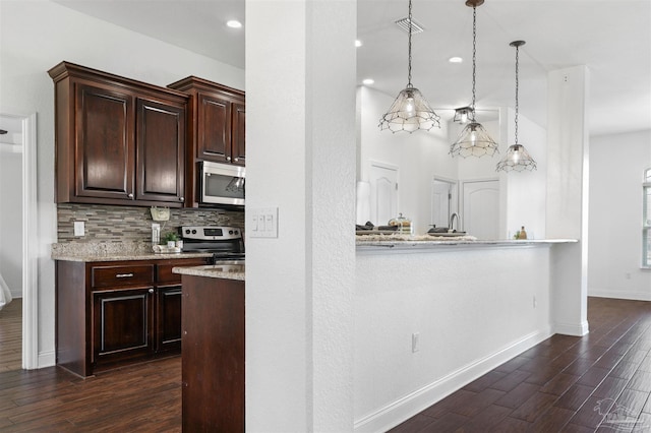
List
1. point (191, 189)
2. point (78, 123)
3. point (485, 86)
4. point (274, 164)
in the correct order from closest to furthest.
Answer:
point (274, 164) → point (78, 123) → point (191, 189) → point (485, 86)

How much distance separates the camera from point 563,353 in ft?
13.2

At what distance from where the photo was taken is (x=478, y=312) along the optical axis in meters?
3.32

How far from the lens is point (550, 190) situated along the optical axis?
17.3 ft

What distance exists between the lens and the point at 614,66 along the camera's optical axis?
16.6 ft

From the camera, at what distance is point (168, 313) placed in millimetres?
3752

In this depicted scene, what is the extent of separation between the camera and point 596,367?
359 centimetres

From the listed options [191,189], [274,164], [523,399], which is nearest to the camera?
[274,164]

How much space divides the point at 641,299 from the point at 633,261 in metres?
0.64

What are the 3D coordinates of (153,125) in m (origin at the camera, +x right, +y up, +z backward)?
(-1.52, 0.80, -4.02)

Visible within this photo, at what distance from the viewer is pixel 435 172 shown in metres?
7.52

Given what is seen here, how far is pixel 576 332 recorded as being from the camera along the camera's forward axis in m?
4.79

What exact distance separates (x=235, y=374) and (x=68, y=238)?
8.26 ft

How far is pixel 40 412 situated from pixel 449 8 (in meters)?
4.04

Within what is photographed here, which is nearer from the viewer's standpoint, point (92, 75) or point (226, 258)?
point (92, 75)

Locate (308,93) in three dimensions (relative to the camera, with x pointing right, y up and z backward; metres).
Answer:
(-0.06, 0.43, -1.60)

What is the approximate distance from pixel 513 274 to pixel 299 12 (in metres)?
3.14

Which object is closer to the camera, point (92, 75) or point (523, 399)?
point (523, 399)

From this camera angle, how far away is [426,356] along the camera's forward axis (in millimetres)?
2727

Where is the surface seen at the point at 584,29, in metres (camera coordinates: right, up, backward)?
(2.35, 1.70, -4.14)

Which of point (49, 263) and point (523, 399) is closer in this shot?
point (523, 399)

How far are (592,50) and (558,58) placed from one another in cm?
33

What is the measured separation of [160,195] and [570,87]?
14.9 ft
